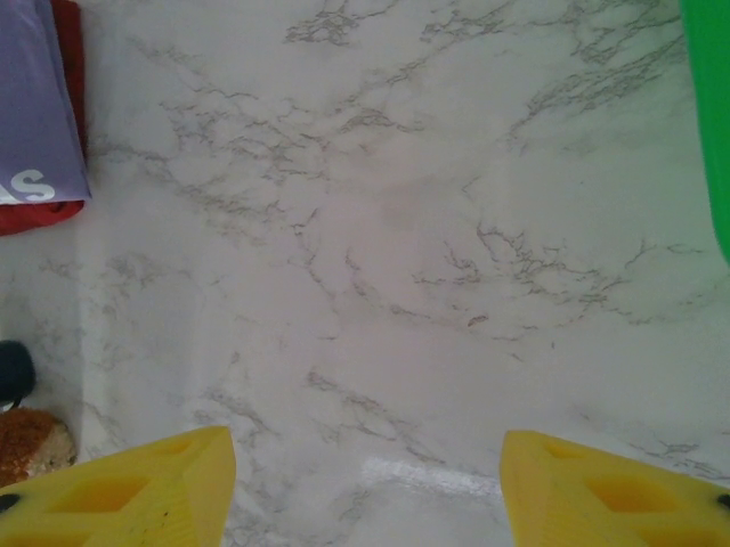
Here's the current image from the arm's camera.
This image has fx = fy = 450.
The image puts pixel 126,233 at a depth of 18.3 inches.
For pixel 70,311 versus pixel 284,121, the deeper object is pixel 70,311.
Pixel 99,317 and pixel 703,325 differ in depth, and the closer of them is pixel 703,325.
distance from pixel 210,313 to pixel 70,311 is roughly 9.3 inches
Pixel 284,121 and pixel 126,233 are 9.0 inches apart.
